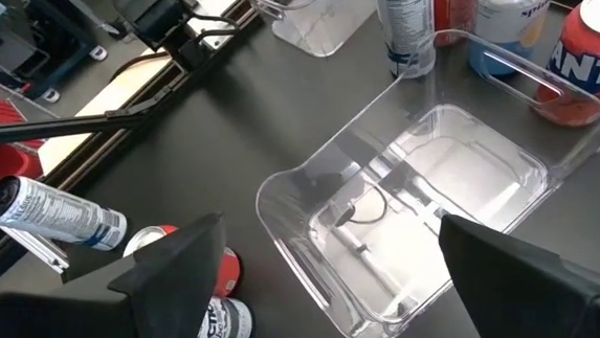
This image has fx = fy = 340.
Question: Tell which is farther away: pixel column 528, row 84 or pixel column 36, row 292.
Answer: Pixel column 36, row 292

Question: how far away is pixel column 218, row 4 from the camera in this shot
Answer: About 63 centimeters

Question: Can you tell me whether pixel column 225, row 176 or pixel column 23, row 5 is closer to the camera?
Answer: Pixel column 225, row 176

Question: Looking at this photo, what's the depth of pixel column 285, row 52?
Answer: About 53 centimeters

